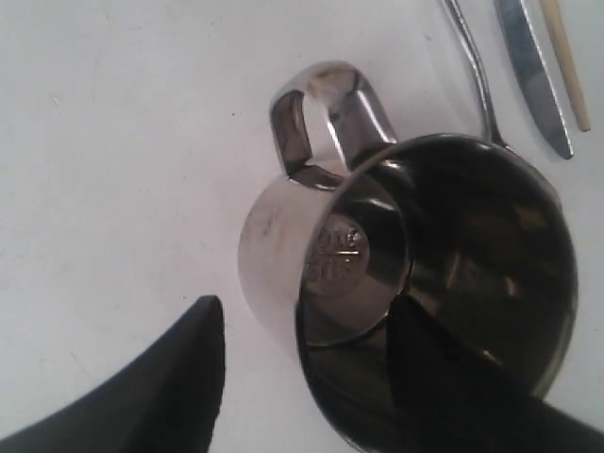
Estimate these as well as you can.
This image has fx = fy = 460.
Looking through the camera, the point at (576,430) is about 6.4 centimeters away.
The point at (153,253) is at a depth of 16.9 centimeters.
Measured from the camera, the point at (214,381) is 10.6 centimeters away.
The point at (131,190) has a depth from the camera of 16.6 centimeters.
